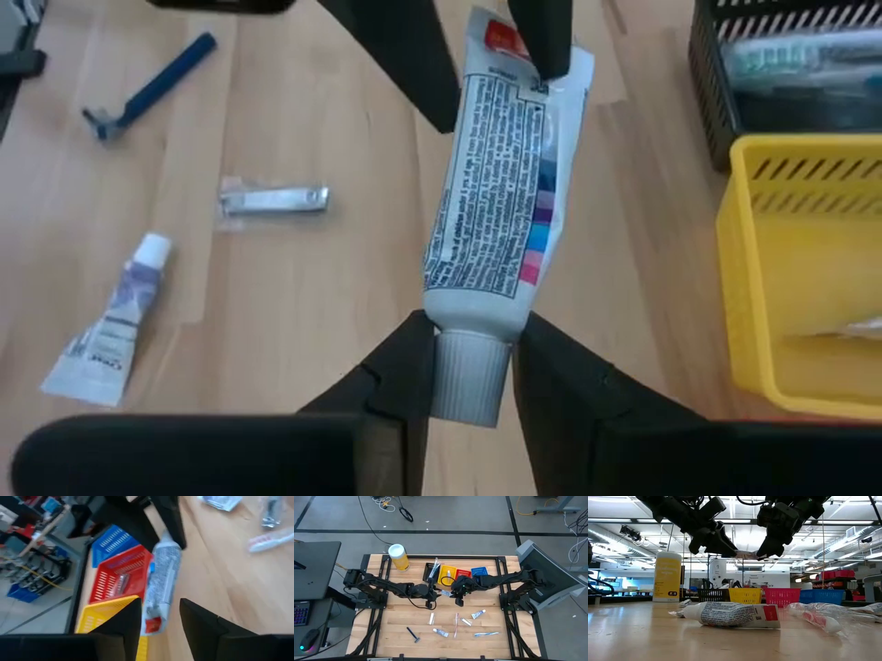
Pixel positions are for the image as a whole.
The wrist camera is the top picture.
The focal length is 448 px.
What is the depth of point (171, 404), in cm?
24.7
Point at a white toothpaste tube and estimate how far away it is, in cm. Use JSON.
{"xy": [496, 193], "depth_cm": 9.8}
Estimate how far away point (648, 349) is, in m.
0.218
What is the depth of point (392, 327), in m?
0.242
